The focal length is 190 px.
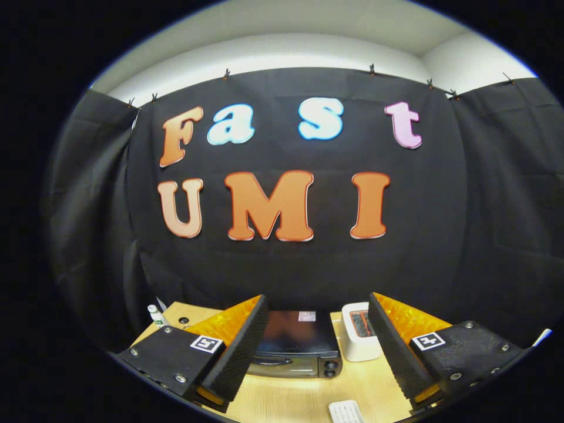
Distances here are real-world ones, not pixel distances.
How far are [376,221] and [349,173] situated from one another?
250 millimetres

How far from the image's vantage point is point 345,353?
392 millimetres

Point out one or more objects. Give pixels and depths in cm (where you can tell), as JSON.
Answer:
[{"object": "green label", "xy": [156, 316]}, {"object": "wooden table", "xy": [298, 396]}, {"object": "dark toaster oven", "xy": [296, 346], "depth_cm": 32.6}, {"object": "white boxy appliance", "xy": [358, 338], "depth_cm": 36.0}]

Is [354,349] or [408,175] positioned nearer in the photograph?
[354,349]

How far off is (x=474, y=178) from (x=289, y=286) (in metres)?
1.088

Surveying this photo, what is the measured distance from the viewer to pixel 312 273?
2.490 ft

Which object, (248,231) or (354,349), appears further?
(248,231)

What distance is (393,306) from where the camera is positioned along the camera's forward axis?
101 millimetres

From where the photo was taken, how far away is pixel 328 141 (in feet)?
2.346

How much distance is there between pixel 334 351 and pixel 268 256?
20.61 inches

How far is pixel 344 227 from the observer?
0.729 metres

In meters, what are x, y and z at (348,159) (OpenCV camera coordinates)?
(0.258, -0.242, 0.709)

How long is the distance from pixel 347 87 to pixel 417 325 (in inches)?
39.31

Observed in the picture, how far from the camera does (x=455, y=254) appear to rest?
65.1 centimetres

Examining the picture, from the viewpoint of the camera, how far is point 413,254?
2.274ft

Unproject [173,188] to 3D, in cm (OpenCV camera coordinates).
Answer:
(-53.6, -12.8, 82.6)

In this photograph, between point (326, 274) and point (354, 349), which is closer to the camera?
point (354, 349)

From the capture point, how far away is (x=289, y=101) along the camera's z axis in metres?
0.727
